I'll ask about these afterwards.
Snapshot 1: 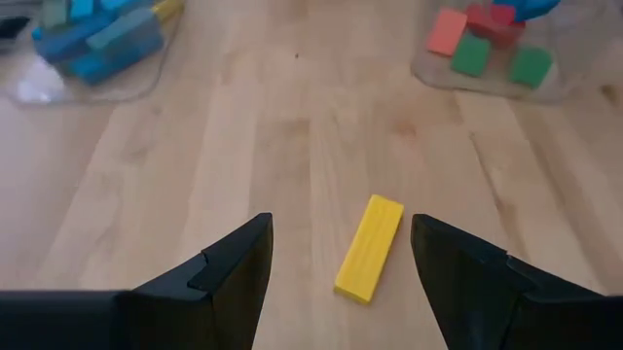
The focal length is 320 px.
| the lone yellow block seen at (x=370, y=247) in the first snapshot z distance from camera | 21cm |
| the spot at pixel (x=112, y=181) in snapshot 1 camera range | 26cm |
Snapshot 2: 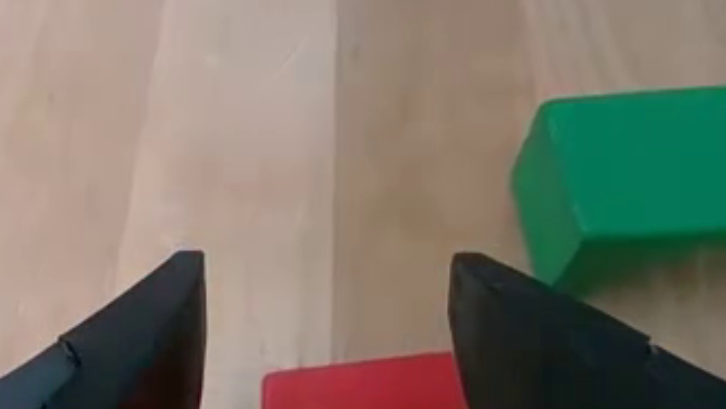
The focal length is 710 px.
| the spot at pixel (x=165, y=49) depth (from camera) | 18cm |
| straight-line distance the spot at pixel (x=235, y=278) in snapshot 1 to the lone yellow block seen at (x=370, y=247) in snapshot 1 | 15cm |
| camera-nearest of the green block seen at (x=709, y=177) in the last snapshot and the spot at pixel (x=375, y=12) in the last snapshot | the green block seen at (x=709, y=177) in the last snapshot |
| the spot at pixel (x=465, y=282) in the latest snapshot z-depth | 10cm |
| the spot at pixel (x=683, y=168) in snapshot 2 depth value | 13cm |
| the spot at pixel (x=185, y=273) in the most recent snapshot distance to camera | 9cm |
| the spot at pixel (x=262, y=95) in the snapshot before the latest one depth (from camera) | 31cm |
